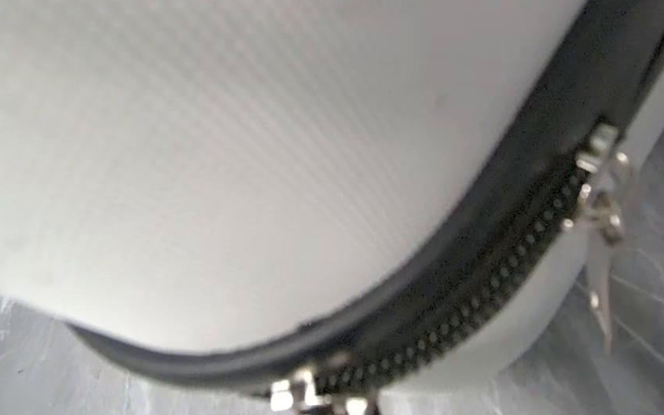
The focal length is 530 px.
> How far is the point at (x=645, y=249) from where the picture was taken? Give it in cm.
~16.9 centimeters
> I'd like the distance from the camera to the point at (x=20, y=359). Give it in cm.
~25.2 centimeters
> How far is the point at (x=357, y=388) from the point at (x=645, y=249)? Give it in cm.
~13.1 centimeters
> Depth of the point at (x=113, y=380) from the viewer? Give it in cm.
~22.8 centimeters
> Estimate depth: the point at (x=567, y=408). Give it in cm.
~16.2 centimeters
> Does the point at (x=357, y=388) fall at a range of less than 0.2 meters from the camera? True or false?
true
